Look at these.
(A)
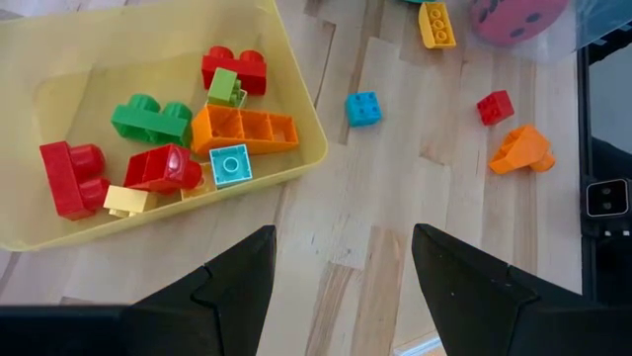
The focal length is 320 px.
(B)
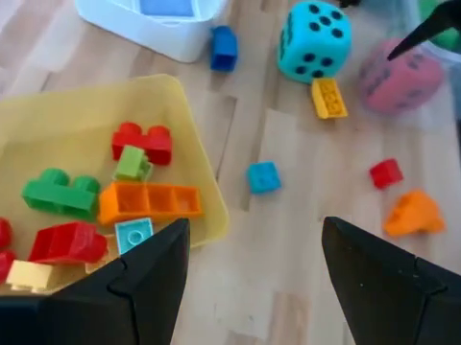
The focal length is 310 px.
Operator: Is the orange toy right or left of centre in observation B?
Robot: right
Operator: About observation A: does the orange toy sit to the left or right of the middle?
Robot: right
